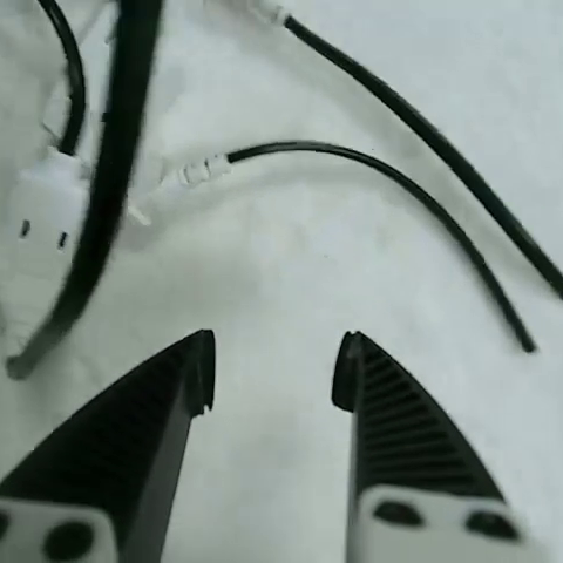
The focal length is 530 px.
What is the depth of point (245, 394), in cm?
19.5
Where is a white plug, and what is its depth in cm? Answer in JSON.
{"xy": [48, 199], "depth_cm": 18.0}
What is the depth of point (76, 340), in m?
0.20
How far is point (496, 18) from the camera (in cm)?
17.6
